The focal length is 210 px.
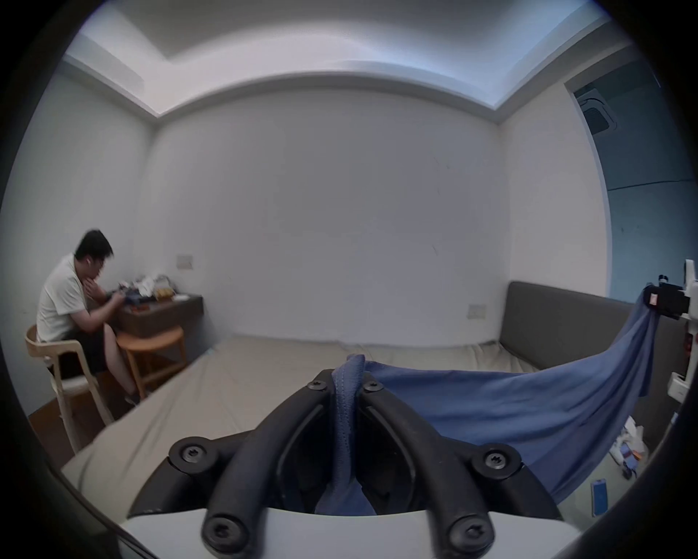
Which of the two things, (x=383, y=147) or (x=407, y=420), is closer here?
(x=407, y=420)

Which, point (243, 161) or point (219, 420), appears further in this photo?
point (243, 161)

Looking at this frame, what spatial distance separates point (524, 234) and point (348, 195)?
1278mm

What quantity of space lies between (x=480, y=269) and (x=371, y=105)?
1416 mm

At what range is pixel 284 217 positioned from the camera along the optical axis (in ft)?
4.01

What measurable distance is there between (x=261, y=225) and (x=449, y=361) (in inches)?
56.69

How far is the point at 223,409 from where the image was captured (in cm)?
57.7

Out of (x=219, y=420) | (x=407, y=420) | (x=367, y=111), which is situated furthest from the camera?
(x=367, y=111)

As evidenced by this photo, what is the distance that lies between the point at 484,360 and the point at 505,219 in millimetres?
1044

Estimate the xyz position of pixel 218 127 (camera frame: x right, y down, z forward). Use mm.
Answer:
(-1031, -1204, 1119)

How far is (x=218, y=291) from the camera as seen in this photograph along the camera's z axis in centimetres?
127.2

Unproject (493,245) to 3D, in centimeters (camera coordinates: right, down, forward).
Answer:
(105.2, -25.6, 126.9)

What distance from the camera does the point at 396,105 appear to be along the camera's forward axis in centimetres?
114.8

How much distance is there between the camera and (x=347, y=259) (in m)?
1.26

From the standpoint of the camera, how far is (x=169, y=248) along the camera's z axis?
1227 millimetres

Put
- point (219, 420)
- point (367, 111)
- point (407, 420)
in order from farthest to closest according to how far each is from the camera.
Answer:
1. point (367, 111)
2. point (219, 420)
3. point (407, 420)

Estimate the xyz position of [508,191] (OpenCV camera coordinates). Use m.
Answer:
(1.254, -0.702, 1.225)

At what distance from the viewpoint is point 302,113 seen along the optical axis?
1136 mm

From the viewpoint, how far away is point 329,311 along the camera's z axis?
4.253 feet

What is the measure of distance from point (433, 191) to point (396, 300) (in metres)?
0.77

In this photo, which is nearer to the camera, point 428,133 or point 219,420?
point 219,420

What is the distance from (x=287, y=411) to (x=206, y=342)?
170.7 cm

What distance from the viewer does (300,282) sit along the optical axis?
127.3 cm
